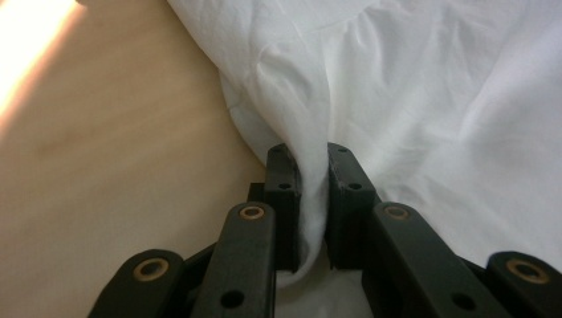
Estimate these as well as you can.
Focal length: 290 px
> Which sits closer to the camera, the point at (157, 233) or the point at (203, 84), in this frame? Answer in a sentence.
It's the point at (157, 233).
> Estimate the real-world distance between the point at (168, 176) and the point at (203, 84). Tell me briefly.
~4.3 cm
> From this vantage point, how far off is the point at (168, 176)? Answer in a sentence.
I'd say 11.4 cm.
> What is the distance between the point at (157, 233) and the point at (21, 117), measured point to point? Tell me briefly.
~7.9 cm
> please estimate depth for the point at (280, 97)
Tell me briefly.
Around 10.1 cm.
